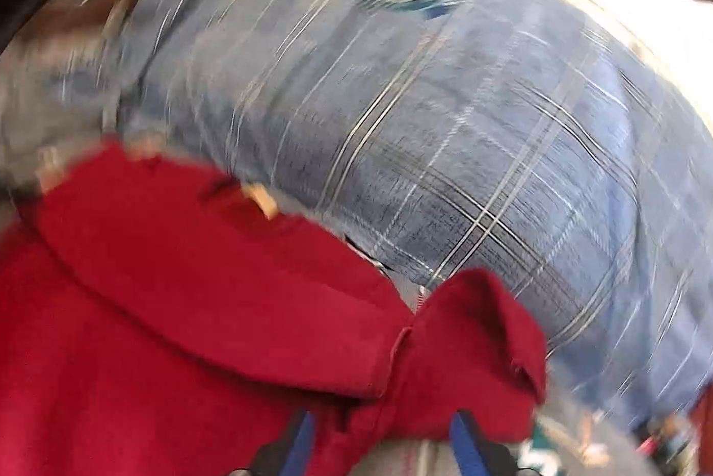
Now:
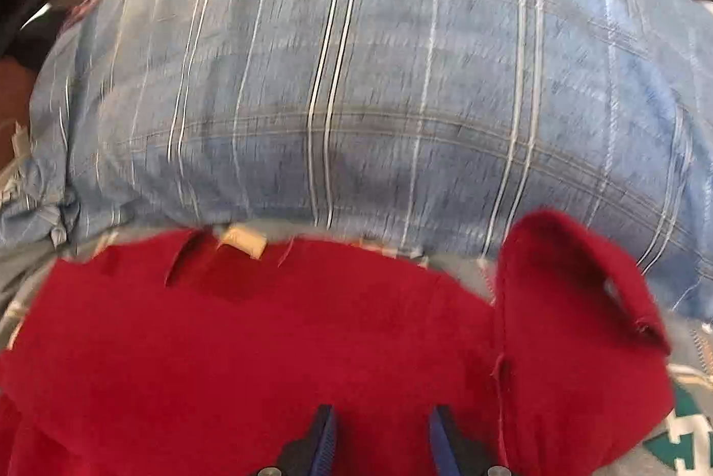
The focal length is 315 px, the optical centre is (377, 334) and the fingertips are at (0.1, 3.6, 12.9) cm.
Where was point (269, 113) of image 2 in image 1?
[324, 117]
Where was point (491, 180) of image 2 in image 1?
[455, 233]
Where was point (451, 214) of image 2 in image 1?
[416, 246]
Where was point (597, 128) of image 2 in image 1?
[555, 225]
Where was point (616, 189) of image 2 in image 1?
[550, 275]
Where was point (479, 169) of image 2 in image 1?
[450, 222]
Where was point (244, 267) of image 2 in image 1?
[256, 219]
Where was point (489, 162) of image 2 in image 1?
[459, 220]
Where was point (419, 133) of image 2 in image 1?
[419, 180]
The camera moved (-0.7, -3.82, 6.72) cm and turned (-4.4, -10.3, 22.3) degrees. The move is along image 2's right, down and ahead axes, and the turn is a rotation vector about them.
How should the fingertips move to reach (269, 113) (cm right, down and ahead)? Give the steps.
Same point in image 1: (324, 117)
Lens distortion: too large to triangulate
Depth by eye ≈ 20.1 cm
Right of the camera ≈ -8.9 cm
Down from the camera ≈ -18.3 cm
Offset = (right, down, depth) - fingertips = (-8.9, -18.3, 20.1) - (0.1, 3.6, 12.9) = (-9.0, -21.9, 7.2) cm
Would the fingertips close on that exact spot? no
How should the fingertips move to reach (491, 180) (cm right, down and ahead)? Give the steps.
Same point in image 1: (455, 233)
Lens distortion: too large to triangulate
Depth by eye ≈ 21.2 cm
Right of the camera ≈ 8.9 cm
Down from the camera ≈ -12.0 cm
Offset = (right, down, depth) - fingertips = (8.9, -12.0, 21.2) - (0.1, 3.6, 12.9) = (8.8, -15.6, 8.3) cm
Would the fingertips close on that exact spot? no
